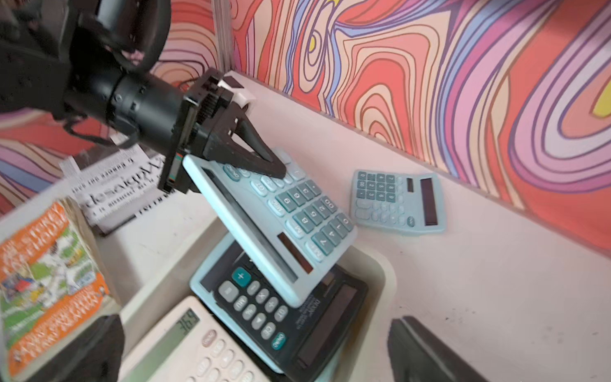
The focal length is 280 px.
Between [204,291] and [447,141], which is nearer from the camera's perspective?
[204,291]

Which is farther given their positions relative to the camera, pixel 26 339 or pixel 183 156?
pixel 26 339

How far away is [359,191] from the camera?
0.548 meters

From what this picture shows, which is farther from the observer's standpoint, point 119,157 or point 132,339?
point 119,157

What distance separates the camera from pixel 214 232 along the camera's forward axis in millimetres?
334

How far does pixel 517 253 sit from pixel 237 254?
0.470 metres

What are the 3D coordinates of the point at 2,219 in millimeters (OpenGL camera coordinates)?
(-558, -51, -428)

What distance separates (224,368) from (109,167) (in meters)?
0.404

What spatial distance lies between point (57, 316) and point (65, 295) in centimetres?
2.4

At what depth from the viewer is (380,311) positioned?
29.1 cm

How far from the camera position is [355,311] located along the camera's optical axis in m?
0.300

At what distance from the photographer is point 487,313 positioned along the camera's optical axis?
1.512ft

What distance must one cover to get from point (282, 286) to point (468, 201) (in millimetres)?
519

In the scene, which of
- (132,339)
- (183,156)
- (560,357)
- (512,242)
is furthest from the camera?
(512,242)

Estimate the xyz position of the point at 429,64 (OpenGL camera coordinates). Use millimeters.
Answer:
(224, 220, -547)

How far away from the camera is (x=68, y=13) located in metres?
0.149

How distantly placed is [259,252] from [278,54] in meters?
0.640

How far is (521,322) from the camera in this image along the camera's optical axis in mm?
461

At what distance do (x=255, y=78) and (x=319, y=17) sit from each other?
266 millimetres

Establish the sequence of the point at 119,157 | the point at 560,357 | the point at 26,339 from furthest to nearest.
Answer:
the point at 119,157 > the point at 560,357 > the point at 26,339

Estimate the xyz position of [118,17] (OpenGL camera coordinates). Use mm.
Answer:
(-132, 114, -170)

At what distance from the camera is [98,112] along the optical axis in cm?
19.4

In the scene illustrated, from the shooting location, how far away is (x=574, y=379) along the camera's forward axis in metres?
0.428
